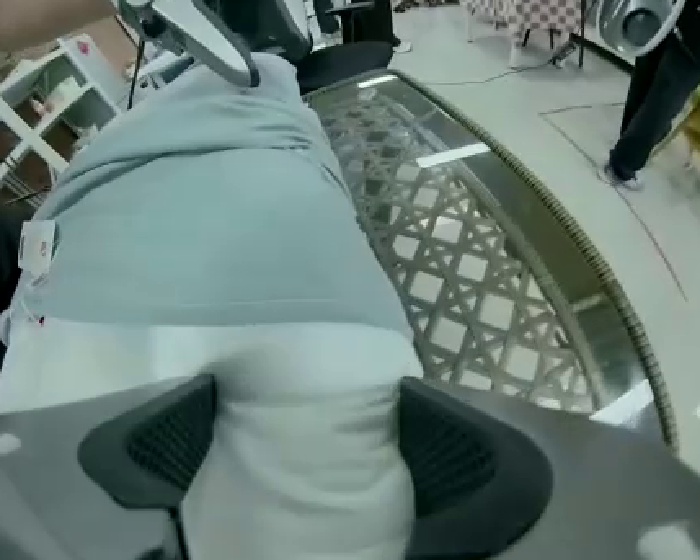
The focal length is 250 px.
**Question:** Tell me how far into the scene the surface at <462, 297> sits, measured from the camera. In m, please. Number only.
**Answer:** 0.189

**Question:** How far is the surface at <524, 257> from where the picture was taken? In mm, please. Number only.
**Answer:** 191

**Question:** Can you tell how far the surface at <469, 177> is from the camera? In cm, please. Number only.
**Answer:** 23.8

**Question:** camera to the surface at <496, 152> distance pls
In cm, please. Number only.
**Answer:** 23.6

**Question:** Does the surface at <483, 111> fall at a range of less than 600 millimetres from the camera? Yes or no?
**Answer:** No.

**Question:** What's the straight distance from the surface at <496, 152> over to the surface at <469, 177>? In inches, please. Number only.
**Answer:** 1.9

